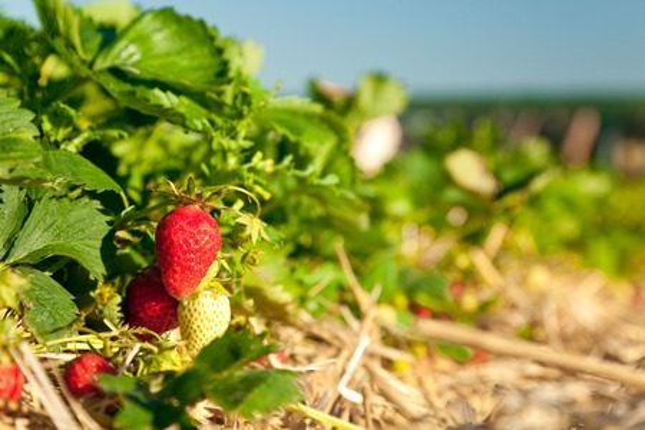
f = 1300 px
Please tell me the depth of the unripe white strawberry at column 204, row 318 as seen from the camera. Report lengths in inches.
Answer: That's 22.4 in.
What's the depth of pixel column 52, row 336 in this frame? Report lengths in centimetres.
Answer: About 56.1 cm from the camera.
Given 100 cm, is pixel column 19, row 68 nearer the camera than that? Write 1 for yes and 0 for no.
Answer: 1
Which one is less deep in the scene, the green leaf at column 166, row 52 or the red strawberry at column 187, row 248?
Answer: It looks like the red strawberry is nearer.
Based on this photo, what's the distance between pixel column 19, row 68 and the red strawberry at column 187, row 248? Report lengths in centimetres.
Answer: I'd say 14.4 cm.
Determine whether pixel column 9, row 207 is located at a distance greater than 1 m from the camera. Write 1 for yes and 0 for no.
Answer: 0
